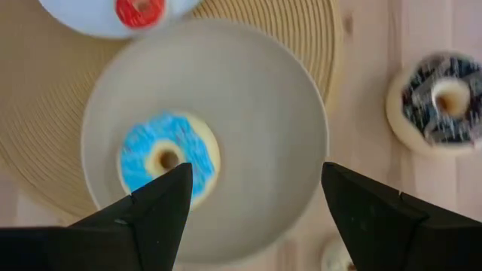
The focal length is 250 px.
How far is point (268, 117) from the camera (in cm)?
21.5
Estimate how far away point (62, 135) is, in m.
0.234
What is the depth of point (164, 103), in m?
0.224
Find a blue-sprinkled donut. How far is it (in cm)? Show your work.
Pixel: (167, 159)
Opposite edges: (122, 144), (219, 169)
Size in pixels = √((219 − 122)² + (169 − 144)²) = 100 px
Physical size ≈ 7.8 cm
Depth = focal length × physical size ÷ size in pixels = 250 × 7.8 ÷ 100 = 19.5 cm
